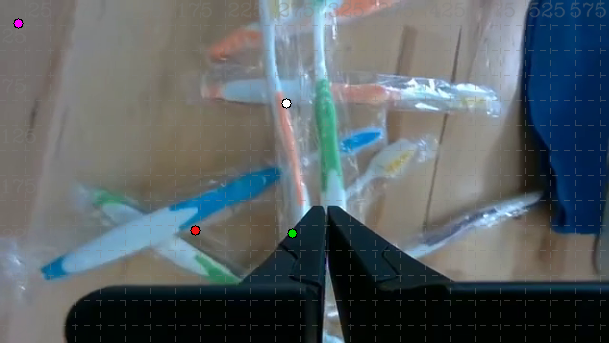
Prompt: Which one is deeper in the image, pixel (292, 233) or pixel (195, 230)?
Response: pixel (195, 230)

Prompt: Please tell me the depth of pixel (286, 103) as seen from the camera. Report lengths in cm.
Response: 18.0 centimetres

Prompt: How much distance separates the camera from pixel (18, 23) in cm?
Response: 14.2 centimetres

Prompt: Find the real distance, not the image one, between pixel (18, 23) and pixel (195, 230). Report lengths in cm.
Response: 12.7 centimetres

